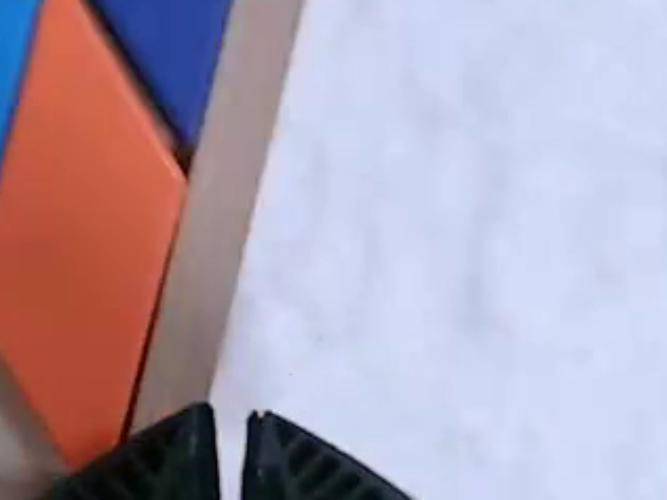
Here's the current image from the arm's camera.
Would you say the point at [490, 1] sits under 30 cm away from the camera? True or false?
true
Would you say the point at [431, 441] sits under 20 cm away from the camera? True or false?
true
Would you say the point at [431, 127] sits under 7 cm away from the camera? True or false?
false
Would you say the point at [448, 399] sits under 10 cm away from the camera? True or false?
false
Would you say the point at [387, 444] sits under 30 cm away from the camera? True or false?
true
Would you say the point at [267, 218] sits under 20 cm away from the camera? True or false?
true
